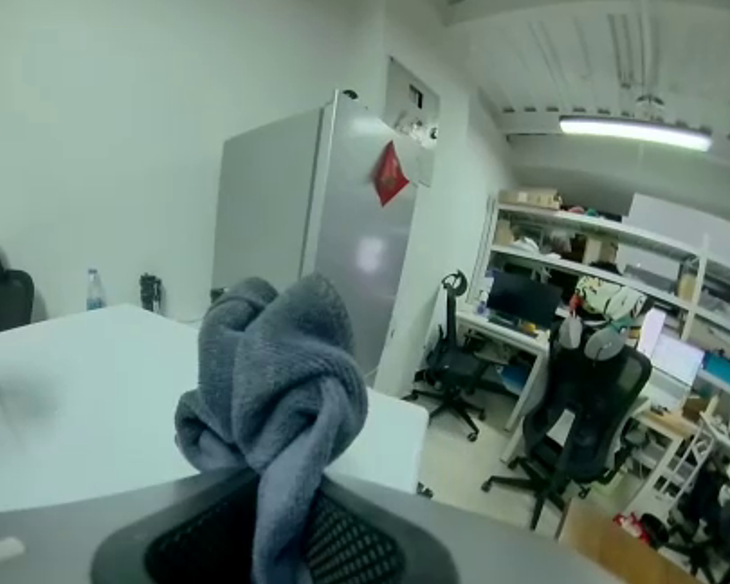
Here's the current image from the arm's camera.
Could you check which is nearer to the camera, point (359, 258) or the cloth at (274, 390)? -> cloth at (274, 390)
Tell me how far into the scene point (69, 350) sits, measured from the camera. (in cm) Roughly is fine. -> 16
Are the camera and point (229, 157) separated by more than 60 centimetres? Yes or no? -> yes
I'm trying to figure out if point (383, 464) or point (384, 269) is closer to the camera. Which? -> point (383, 464)
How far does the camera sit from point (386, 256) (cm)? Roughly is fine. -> 95
